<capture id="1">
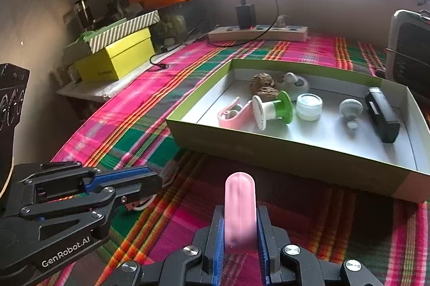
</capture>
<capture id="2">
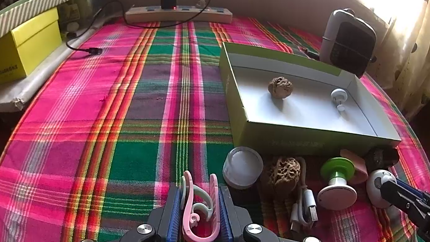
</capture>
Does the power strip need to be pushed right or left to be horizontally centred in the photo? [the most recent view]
right

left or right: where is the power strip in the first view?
right

